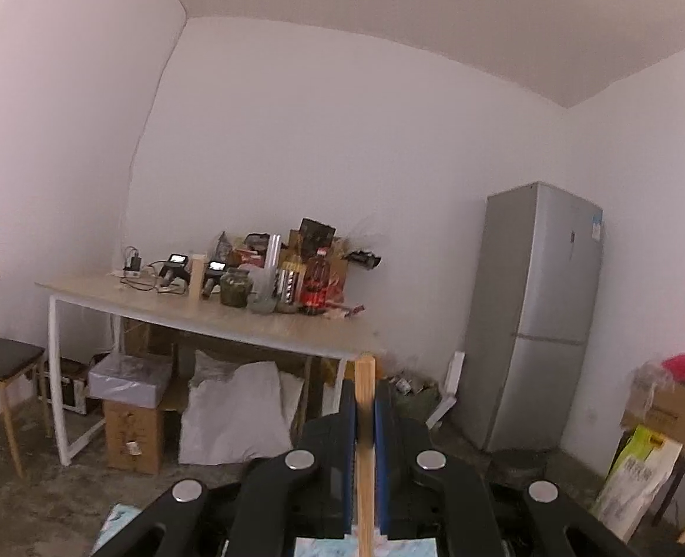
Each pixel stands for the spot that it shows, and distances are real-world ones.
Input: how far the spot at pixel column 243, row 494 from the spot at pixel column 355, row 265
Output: About 7.3 ft, straight-line.
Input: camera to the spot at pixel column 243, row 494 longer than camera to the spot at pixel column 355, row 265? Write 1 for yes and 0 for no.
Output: 0
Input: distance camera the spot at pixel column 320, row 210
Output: Roughly 7.5 ft.
